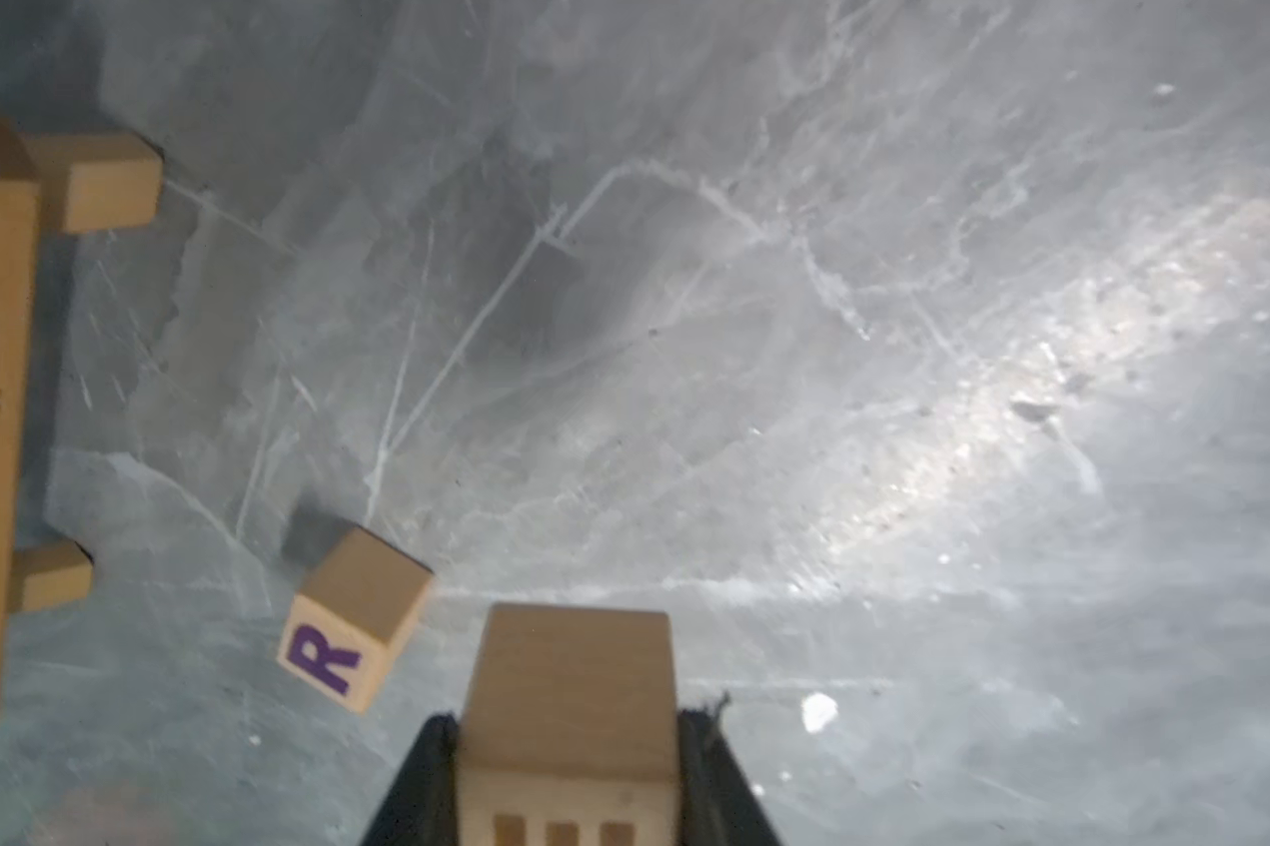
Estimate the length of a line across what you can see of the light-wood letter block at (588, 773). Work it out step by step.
True span ≈ 2.6 cm
Opposite edges: (456, 769), (678, 776)
Span in pixels = sqrt((678 - 456)^2 + (776 - 769)^2) = 222 px
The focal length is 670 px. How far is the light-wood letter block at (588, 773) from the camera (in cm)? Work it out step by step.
Depth = focal length * true span / span in pixels = 670 * 2.6 / 222 = 7.8 cm
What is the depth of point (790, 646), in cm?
17.5
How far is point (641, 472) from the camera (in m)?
0.170
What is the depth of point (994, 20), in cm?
11.7
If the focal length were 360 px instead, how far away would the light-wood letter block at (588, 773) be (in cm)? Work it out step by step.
Depth = focal length * true span / span in pixels = 360 * 2.6 / 222 = 4.2 cm
